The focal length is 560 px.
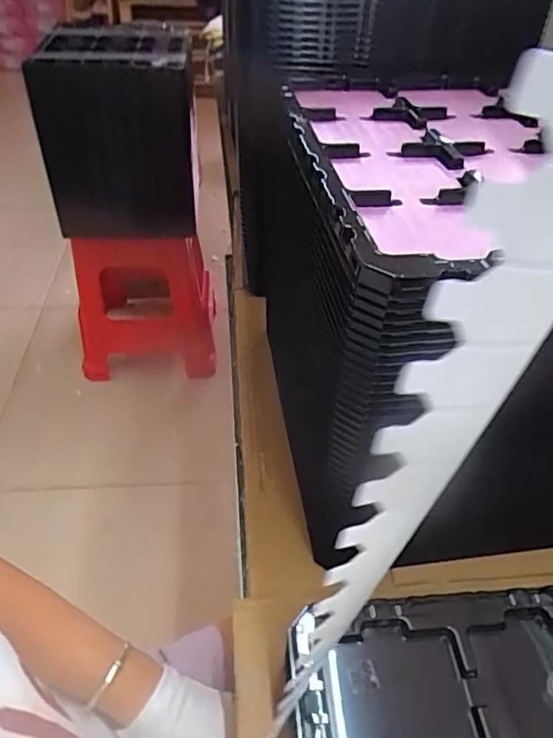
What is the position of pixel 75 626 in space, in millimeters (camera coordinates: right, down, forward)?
(-171, 220, 474)

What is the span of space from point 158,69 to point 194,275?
0.538m

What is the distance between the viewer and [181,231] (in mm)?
1377

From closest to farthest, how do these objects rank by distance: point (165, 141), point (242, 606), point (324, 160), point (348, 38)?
1. point (324, 160)
2. point (242, 606)
3. point (348, 38)
4. point (165, 141)

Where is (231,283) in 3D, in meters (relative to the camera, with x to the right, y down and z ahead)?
(-0.068, -0.130, 0.845)

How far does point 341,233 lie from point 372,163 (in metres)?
0.120

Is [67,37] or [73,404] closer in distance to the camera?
[67,37]

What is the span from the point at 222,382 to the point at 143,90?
808 mm

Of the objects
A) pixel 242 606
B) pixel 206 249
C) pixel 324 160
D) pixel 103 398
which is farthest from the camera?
pixel 206 249

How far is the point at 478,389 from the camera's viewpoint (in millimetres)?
131

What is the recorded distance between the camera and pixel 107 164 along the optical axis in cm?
125.9

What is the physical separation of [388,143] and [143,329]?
1284 millimetres

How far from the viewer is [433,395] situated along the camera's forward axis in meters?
0.131

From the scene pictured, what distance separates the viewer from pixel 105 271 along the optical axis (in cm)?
144.2

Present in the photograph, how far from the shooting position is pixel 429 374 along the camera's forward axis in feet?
0.410

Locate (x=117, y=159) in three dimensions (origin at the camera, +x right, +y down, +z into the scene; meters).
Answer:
(-0.363, -0.477, 1.267)

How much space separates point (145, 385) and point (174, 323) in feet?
0.669

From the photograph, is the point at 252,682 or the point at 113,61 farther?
the point at 113,61

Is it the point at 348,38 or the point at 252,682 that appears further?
the point at 348,38

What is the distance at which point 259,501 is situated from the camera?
57.0 centimetres

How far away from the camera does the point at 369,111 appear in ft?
1.644

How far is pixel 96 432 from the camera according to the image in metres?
1.646

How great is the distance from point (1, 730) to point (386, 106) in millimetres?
541
